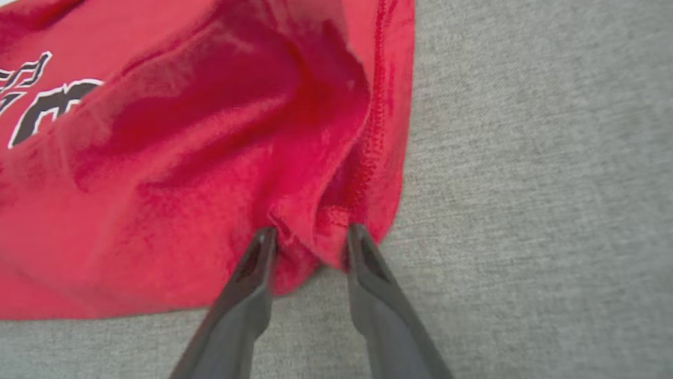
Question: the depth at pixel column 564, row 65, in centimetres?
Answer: About 11.7cm.

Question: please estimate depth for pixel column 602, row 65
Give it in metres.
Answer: About 0.114m.

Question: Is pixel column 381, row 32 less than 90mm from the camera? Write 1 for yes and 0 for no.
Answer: 0

